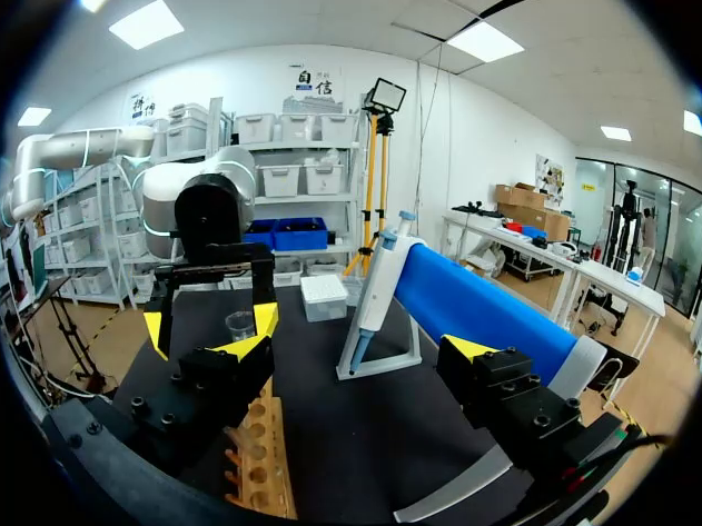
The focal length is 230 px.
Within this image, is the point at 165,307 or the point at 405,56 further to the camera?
the point at 405,56

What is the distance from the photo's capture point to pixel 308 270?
2064mm

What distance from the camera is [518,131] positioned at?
8.324ft

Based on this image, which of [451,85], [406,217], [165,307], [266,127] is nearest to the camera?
[165,307]

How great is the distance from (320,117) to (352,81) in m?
0.851

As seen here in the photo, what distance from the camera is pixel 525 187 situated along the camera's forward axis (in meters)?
2.732

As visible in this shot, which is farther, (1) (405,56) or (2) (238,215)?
(1) (405,56)

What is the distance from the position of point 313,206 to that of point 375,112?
1.119 m

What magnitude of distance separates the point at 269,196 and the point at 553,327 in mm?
1748

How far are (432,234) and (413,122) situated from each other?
1.343m

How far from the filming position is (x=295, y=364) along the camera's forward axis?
422 millimetres

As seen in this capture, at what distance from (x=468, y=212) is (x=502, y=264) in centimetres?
107.2

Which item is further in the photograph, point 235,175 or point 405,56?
point 405,56

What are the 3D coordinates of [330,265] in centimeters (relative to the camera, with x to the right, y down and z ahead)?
(-18.5, 2.0, 216.7)

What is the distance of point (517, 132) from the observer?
8.335 feet

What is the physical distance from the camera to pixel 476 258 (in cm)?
250.8

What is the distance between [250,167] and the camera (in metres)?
0.354

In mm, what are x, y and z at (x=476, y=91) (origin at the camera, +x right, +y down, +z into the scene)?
(1679, -2296, 2188)

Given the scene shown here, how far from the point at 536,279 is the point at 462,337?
3415 millimetres

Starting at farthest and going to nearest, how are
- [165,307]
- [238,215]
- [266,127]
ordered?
[266,127]
[238,215]
[165,307]

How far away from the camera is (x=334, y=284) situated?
0.616 metres

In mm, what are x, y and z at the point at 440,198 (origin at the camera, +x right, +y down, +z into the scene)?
(1059, -766, 2586)

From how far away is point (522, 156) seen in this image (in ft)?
8.846
